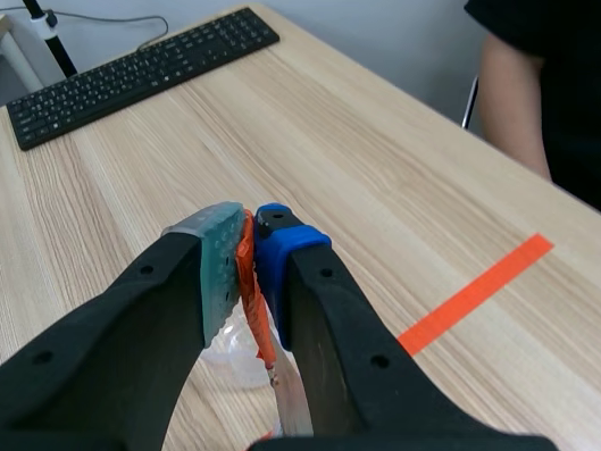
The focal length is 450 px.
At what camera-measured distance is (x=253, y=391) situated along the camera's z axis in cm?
37.4

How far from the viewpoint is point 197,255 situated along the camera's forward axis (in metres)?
0.10

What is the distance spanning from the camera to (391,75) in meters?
0.90

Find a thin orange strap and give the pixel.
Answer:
(253, 305)

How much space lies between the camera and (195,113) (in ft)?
2.04

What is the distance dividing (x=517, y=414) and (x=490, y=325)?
0.07 meters

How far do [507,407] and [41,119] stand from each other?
675 millimetres

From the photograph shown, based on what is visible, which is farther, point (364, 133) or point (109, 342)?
point (364, 133)

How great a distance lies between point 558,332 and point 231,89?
51.0 cm

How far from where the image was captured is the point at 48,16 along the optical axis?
700 mm

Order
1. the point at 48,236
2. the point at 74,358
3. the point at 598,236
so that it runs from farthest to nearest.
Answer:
the point at 48,236 > the point at 598,236 > the point at 74,358

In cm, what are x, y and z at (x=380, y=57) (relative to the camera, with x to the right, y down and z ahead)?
(15.7, -33.3, 86.9)

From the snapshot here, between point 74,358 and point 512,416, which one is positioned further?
point 512,416

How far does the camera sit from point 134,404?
0.08 metres

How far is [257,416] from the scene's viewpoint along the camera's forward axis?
0.36m

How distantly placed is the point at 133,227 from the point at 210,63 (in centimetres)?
31.3

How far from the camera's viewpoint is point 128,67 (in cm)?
68.6

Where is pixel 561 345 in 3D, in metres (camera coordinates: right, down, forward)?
(0.214, 0.098, 0.366)
